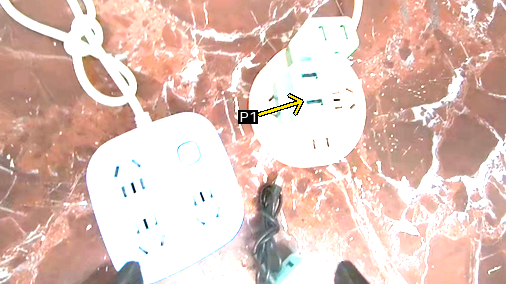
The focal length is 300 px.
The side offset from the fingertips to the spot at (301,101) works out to 44 mm right.
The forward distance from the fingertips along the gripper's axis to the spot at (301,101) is 125 mm.
